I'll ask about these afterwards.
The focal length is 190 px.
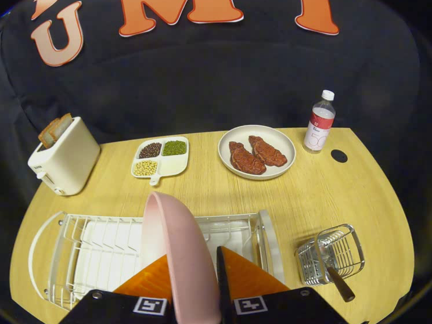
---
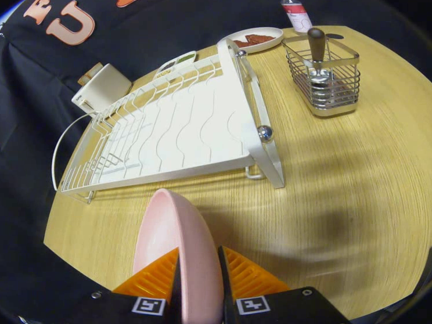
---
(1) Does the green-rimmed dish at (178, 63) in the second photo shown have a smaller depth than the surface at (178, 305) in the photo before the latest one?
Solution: No
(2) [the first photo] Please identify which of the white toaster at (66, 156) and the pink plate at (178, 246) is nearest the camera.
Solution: The pink plate
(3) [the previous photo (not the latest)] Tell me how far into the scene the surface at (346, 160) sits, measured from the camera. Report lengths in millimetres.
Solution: 439 mm
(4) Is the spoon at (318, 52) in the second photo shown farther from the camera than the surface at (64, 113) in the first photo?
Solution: No
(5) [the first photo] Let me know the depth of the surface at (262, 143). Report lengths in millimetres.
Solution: 474 mm
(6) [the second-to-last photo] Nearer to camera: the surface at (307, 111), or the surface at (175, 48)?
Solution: The surface at (175, 48)
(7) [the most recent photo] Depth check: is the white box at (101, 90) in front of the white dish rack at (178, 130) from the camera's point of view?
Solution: No
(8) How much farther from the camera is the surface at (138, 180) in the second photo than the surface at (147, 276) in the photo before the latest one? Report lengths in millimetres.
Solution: 130 mm
